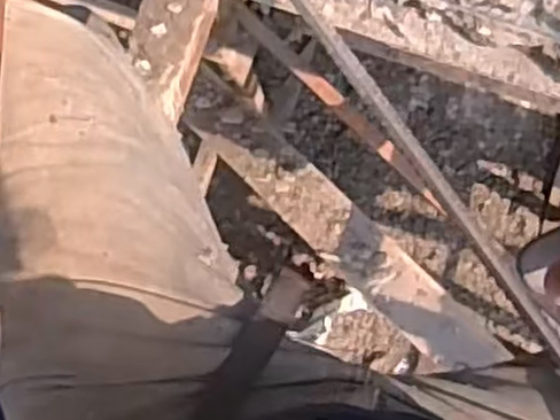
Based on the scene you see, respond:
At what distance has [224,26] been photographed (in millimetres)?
1731

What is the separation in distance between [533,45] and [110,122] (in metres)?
0.306

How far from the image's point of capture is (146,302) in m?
0.552

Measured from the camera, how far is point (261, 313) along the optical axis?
572 mm

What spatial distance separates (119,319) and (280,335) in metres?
0.104

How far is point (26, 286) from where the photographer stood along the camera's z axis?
0.540 meters

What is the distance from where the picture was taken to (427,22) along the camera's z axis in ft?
2.061

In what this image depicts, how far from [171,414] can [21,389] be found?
99 millimetres

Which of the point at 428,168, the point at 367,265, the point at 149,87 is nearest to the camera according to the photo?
the point at 428,168

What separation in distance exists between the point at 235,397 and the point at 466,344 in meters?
1.313

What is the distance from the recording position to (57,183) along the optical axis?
55.7cm

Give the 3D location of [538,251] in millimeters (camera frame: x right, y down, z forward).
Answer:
(347, 56, 1129)

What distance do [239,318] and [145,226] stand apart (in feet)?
0.286

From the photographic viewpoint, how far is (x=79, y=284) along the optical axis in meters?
0.543

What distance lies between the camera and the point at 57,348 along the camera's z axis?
1.755 feet

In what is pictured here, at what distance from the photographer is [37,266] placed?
1.784 ft

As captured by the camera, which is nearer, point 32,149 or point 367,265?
point 32,149

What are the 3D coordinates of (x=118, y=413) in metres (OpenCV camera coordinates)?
(-0.099, 0.125, 0.536)

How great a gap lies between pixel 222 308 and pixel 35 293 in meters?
0.120

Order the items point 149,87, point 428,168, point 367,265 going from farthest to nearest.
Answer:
point 367,265
point 149,87
point 428,168

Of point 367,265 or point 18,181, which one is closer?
point 18,181

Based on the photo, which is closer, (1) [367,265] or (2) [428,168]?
(2) [428,168]

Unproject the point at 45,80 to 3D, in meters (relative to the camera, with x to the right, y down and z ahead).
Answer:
(-0.162, -0.090, 0.589)
